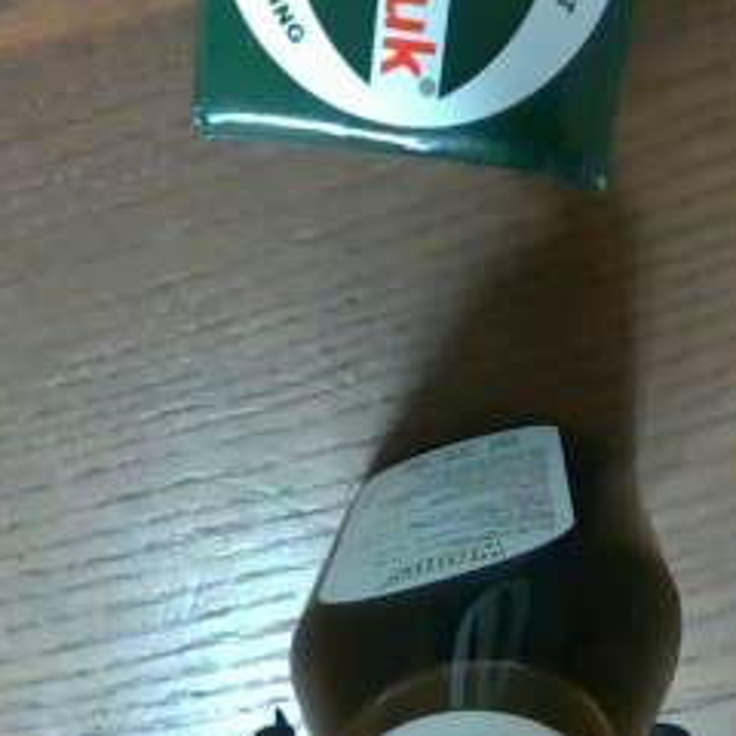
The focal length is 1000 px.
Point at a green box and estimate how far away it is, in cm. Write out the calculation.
Pixel: (412, 16)
Endpoints: (200, 15), (623, 41)
Apparent span = √((623 − 200)² + (41 − 15)²) = 424 px
Physical span ≈ 5.9 cm
Depth = focal length × physical span ÷ apparent span = 1000 × 5.9 ÷ 424 = 13.9 cm
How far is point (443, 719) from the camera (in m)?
0.088
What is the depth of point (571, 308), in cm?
17.5
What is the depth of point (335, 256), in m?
0.174
